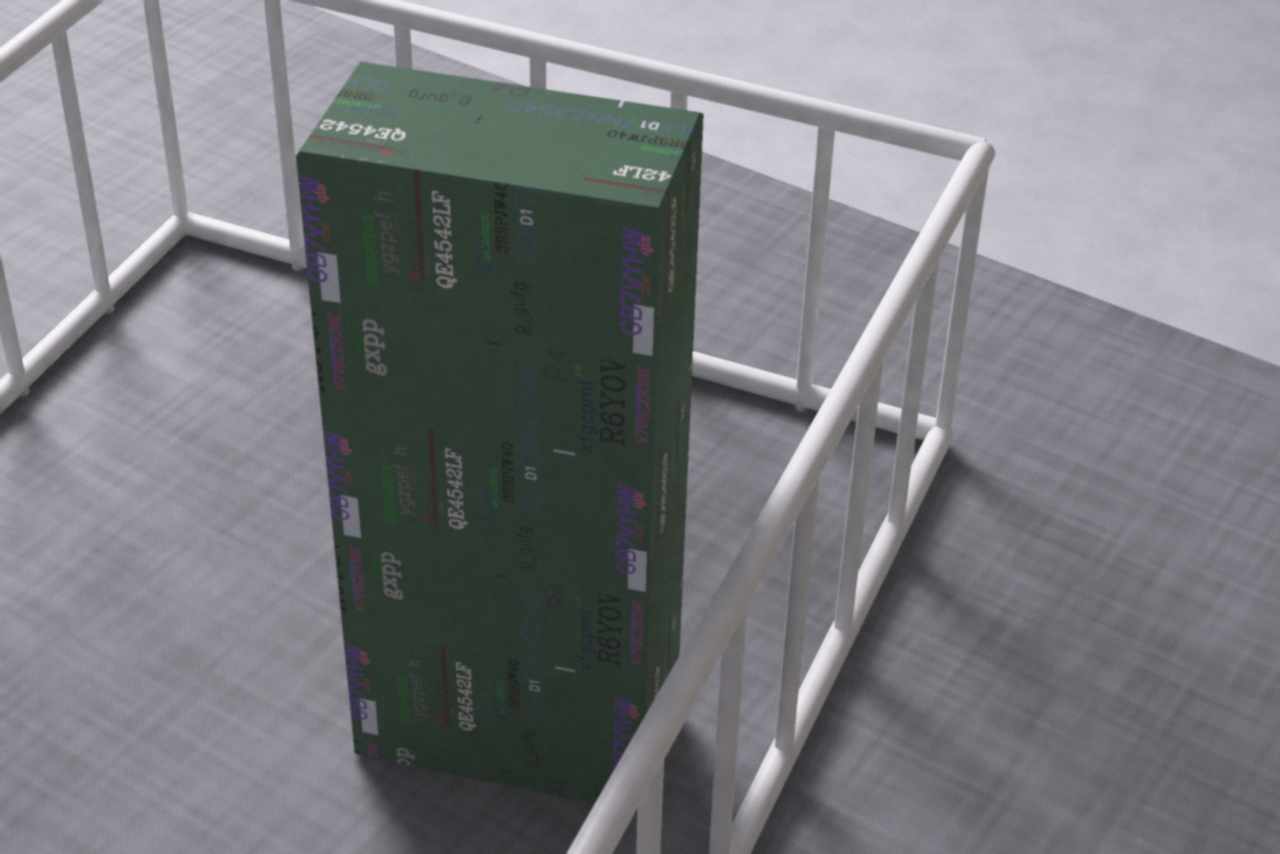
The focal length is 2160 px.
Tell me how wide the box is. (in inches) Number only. 3.4
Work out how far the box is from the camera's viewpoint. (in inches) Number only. 19.0
